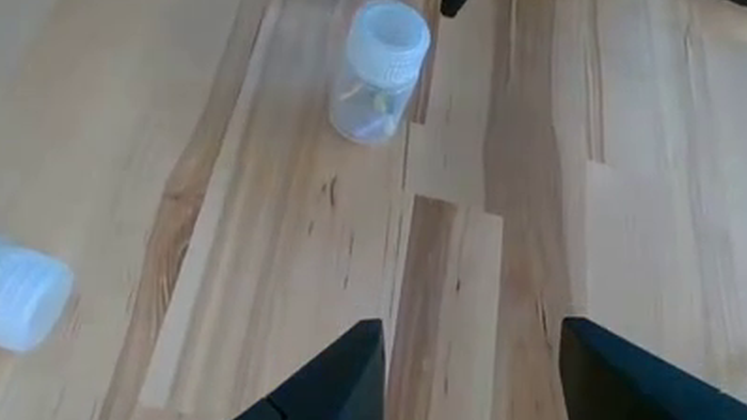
the white cap located at (388, 31) camera range ... 0.244 m
lateral and vertical end effector move to the white cap located at (388, 31) ... 0.026 m to the left; 0.048 m up
